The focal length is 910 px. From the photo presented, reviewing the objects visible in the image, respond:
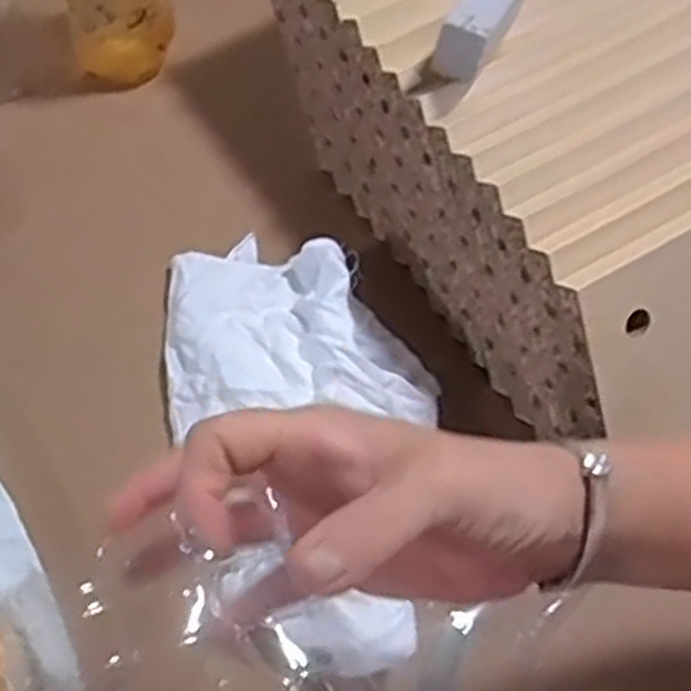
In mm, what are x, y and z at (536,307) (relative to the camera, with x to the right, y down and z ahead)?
(93, -18, 484)

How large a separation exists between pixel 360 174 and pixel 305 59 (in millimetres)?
76

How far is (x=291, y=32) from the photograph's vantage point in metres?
0.569

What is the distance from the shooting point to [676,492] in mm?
331

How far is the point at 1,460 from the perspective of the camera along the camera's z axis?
48.8cm

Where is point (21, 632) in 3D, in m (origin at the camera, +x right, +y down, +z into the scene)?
(-0.173, 0.154, 0.459)

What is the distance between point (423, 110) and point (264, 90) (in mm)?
173

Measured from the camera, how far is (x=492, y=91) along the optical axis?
0.493m

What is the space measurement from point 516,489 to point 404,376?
0.789 feet

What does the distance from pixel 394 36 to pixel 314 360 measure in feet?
0.574

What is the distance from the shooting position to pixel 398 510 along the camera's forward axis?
0.898 ft

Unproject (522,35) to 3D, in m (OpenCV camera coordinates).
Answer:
(0.089, -0.161, 0.511)

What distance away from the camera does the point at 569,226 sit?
18.27 inches

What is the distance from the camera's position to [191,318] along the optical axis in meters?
0.526

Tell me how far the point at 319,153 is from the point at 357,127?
2.32 inches

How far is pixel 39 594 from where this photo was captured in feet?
1.523

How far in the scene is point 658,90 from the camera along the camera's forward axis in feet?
1.682

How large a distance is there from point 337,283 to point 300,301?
3.0cm
